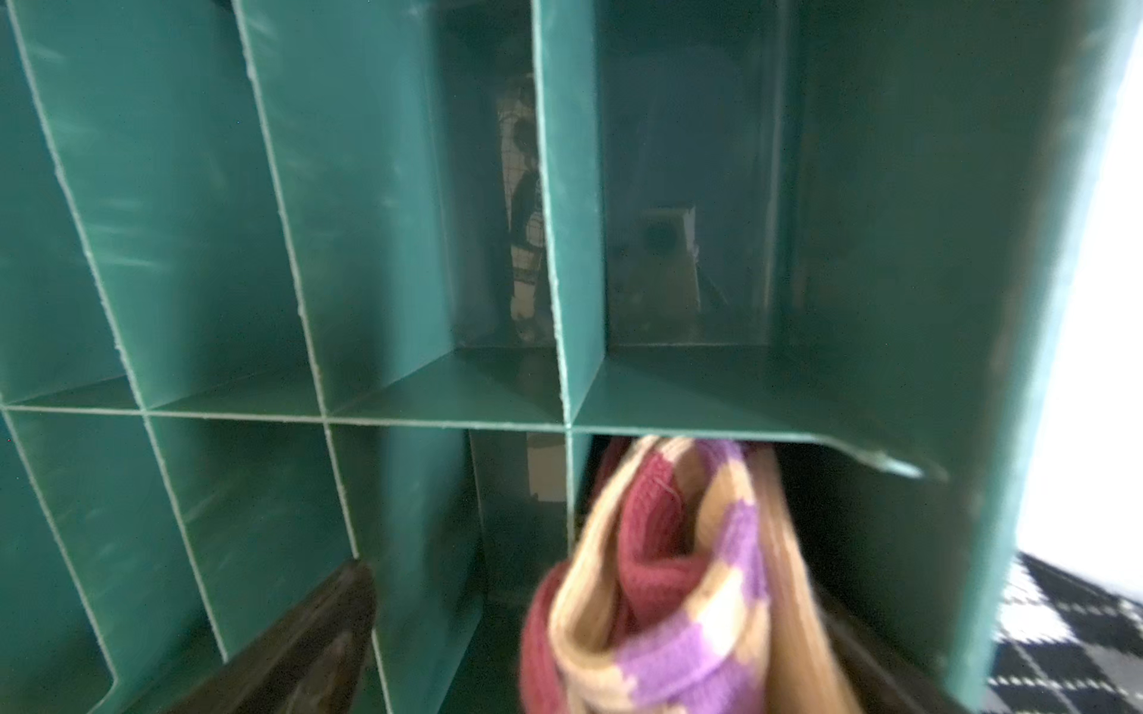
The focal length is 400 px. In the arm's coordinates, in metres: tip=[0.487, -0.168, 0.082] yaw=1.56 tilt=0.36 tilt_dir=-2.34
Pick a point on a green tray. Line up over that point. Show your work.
Green tray: pixel (396, 247)
Going straight down, the gripper lands at: (568, 588)
Error right in the image ≈ -0.062 m
Error up in the image ≈ 0.074 m
Image right, in the arm's axes = (cos(yaw), sin(yaw)) = (cos(1.56), sin(1.56)) = (0.011, 1.000)
Image up, in the arm's axes = (-sin(yaw), cos(yaw)) = (-1.000, 0.011)
Move = error right × image right + error up × image up = -0.062 × (0.011, 1.000) + 0.074 × (-1.000, 0.011) = (-0.075, -0.061) m
Target = tip + move = (0.487, -0.168) + (-0.075, -0.061) = (0.412, -0.229) m
Length of the move = √((-0.075)² + (-0.061)²) = 0.097 m
Lined up before moving (within 0.02 m)? 0.097 ≥ 0.02, so no
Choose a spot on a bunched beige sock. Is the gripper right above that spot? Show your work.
Bunched beige sock: pixel (674, 575)
Going straight down, the gripper lands at: (568, 588)
Error right in the image ≈ 0.023 m
Error up in the image ≈ 0.019 m
Image right, in the arm's axes = (cos(yaw), sin(yaw)) = (cos(1.56), sin(1.56)) = (0.011, 1.000)
Image up, in the arm's axes = (-sin(yaw), cos(yaw)) = (-1.000, 0.011)
Move = error right × image right + error up × image up = 0.023 × (0.011, 1.000) + 0.019 × (-1.000, 0.011) = (-0.019, 0.023) m
Target = tip + move = (0.487, -0.168) + (-0.019, 0.023) = (0.468, -0.145) m
Length of the move = √((-0.019)² + 0.023²) = 0.030 m
Lined up (within 0.02 m)? 0.030 ≥ 0.02, so no
